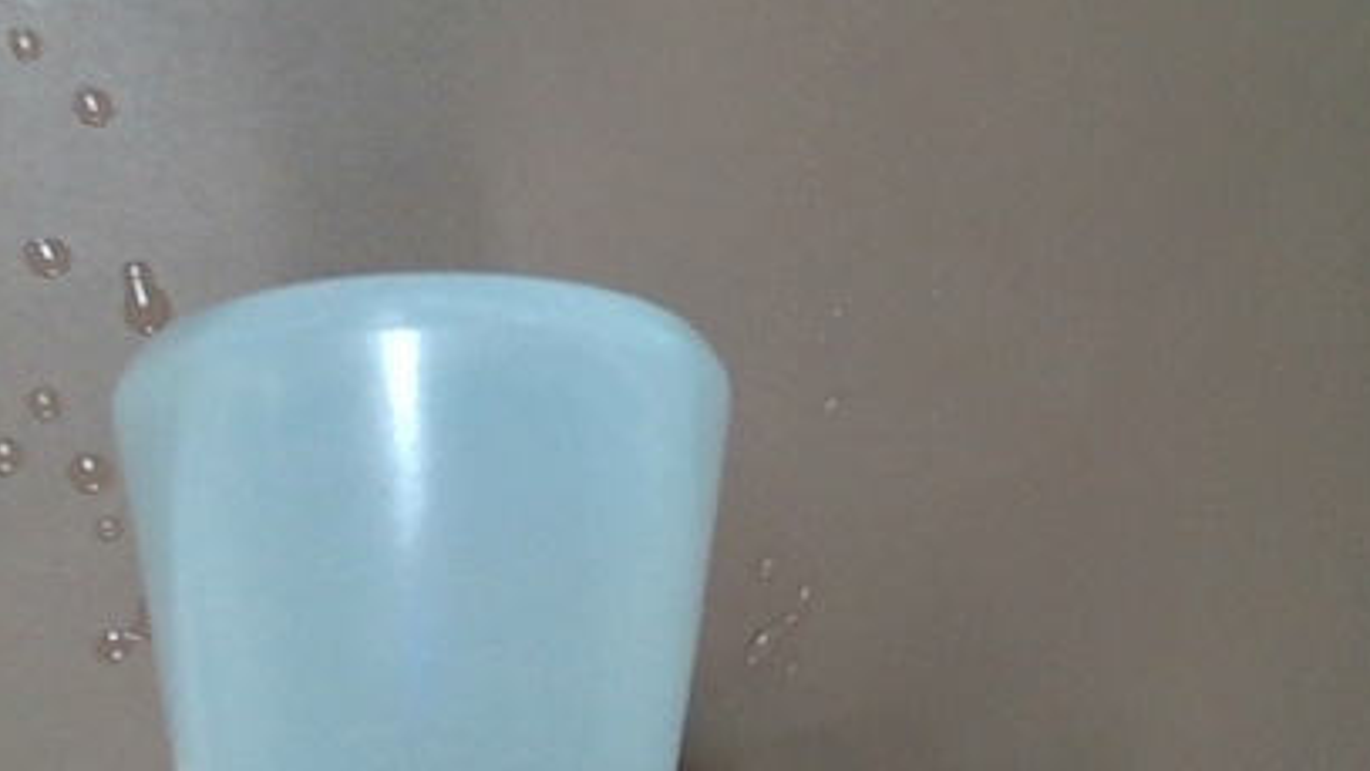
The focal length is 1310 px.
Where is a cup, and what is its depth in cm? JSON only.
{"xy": [419, 489], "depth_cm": 12.1}
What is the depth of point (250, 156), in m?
0.348
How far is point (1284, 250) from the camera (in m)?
0.406
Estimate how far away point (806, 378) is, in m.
0.377
